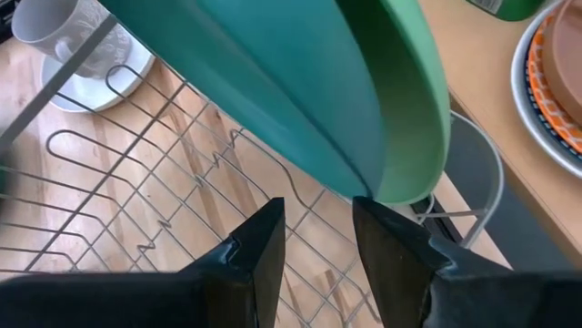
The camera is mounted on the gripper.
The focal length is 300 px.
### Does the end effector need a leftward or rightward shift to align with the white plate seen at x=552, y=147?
right

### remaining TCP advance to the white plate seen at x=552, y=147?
15.0 cm

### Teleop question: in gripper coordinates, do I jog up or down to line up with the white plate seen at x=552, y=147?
down

